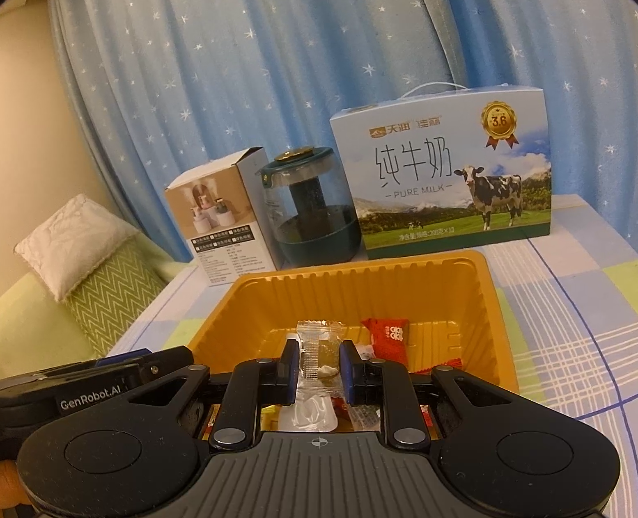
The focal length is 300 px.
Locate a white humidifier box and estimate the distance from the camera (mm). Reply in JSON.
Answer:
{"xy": [226, 220], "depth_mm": 433}

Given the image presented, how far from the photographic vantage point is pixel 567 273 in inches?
10.73

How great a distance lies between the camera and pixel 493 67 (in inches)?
16.78

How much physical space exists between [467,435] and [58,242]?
1.271m

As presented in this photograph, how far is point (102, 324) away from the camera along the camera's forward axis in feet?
2.907

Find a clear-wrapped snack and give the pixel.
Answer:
[320, 347]

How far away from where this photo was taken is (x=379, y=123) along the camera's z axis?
0.326 m

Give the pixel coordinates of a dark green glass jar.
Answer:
(312, 212)

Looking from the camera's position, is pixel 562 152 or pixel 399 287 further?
pixel 562 152

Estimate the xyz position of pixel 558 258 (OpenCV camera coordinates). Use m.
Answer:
(0.299, -0.005, 0.298)

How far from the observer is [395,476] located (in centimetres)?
4.3

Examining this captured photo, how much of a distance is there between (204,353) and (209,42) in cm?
75.9

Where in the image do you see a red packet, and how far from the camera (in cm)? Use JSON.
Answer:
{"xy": [388, 333], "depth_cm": 26.3}

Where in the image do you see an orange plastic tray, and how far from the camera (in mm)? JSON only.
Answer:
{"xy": [496, 318], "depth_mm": 188}

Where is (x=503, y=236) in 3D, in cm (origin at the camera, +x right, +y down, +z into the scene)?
(24.7, -3.3, 35.9)

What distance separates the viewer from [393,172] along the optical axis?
13.88 inches

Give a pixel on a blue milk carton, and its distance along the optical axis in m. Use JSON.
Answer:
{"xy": [443, 175], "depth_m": 0.340}

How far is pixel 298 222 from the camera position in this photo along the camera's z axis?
420mm

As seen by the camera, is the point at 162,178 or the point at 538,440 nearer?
the point at 538,440

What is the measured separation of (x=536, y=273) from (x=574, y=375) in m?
0.146

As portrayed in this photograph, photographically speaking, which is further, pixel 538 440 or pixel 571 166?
pixel 571 166

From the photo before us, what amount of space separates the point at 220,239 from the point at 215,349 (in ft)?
0.694

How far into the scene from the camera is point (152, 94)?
33.49 inches
